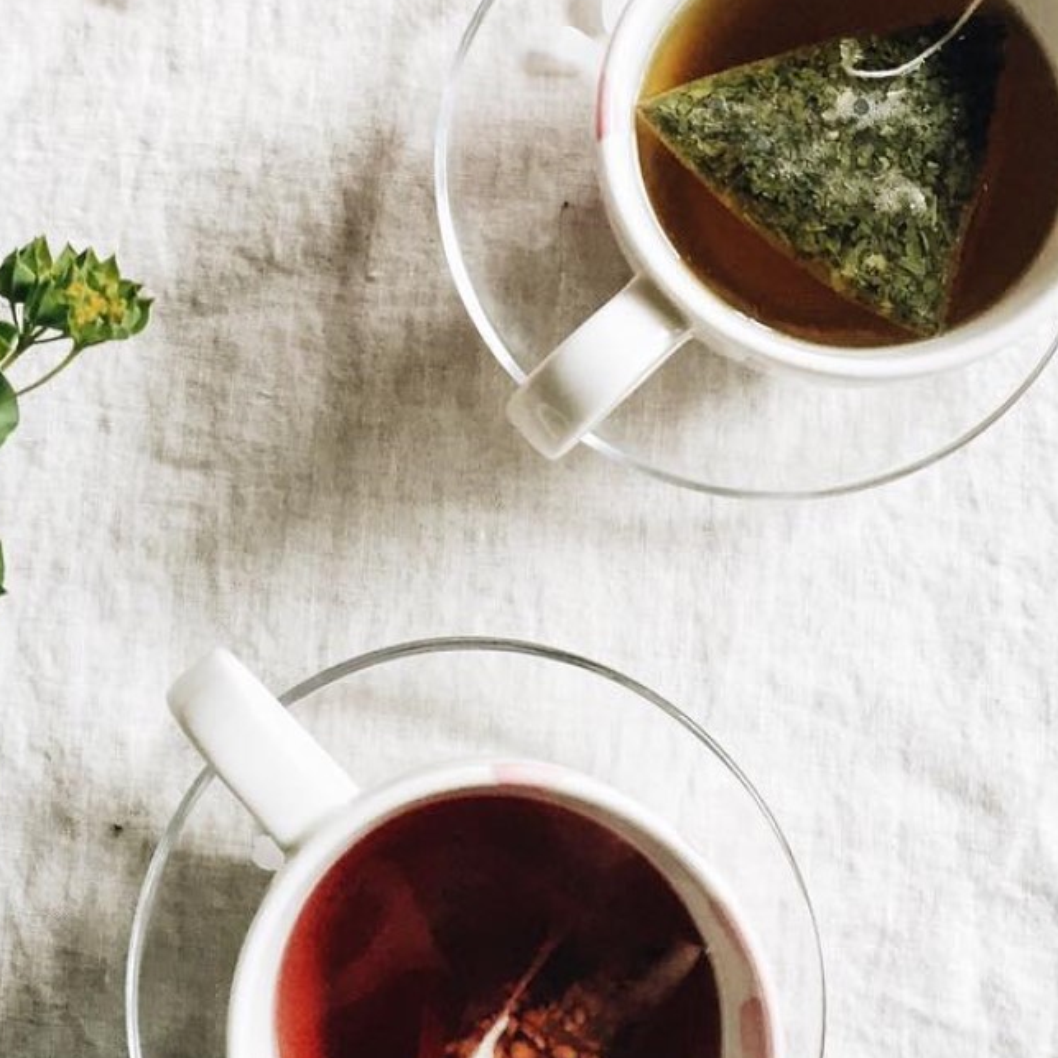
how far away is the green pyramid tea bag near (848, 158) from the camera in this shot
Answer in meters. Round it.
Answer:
0.55
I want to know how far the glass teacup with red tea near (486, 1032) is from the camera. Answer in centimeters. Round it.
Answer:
54
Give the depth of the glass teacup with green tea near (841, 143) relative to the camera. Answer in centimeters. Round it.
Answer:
55
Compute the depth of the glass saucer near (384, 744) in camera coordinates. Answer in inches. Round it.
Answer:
22
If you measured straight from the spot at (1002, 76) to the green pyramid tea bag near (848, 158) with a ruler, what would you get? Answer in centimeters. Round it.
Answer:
3
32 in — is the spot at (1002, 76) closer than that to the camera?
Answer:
yep
